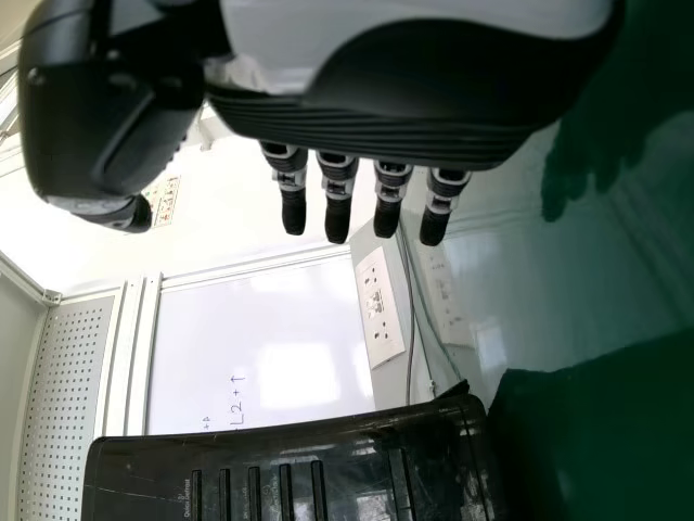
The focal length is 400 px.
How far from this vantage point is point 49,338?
3.161 ft

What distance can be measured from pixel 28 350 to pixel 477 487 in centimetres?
131.6

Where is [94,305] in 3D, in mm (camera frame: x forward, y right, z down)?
(1030, -811, 216)

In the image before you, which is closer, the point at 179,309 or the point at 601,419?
the point at 601,419

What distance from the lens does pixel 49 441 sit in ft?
2.462

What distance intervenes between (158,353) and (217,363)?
7.19 inches

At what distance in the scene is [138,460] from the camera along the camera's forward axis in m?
0.206

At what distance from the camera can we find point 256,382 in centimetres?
82.9

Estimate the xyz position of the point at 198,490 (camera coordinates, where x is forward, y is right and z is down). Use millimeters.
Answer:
(194, -97, 152)

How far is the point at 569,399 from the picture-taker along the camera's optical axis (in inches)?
4.97

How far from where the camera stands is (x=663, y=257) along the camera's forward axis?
7.0cm

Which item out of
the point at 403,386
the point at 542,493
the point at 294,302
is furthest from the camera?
the point at 294,302

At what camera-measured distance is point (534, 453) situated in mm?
166

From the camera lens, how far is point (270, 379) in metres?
0.831

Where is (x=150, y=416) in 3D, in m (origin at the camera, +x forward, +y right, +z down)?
(0.798, -0.500, 0.430)

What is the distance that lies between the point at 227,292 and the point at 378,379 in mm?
481

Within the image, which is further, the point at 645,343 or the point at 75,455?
the point at 75,455

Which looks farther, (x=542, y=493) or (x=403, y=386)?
(x=403, y=386)

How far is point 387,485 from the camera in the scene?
189 millimetres

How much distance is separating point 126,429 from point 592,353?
102.6 centimetres

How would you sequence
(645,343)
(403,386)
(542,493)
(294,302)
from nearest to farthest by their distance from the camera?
(645,343)
(542,493)
(403,386)
(294,302)

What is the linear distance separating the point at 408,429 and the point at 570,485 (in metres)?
0.103

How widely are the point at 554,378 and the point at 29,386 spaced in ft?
4.407
